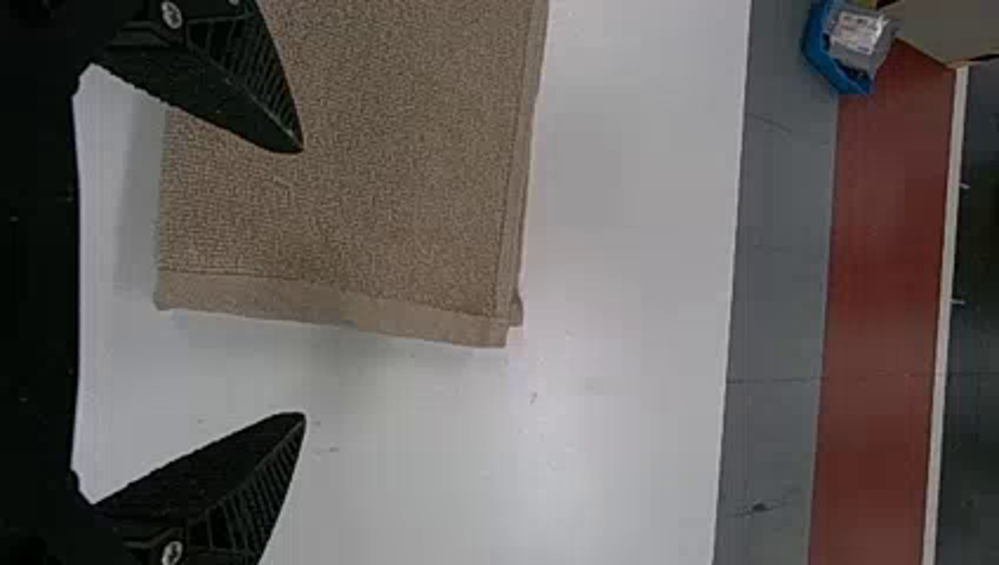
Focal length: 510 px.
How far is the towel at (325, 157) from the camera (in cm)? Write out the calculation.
True span ≈ 16.5 cm
Opposite edges: (167, 144), (528, 175)
Apparent span = √((528 − 167)² + (175 − 144)²) = 362 px
Depth = focal length × true span ÷ apparent span = 510 × 16.5 ÷ 362 = 23.2 cm
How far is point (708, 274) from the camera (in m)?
0.355
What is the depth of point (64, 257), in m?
0.095
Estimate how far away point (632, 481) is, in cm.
32.8
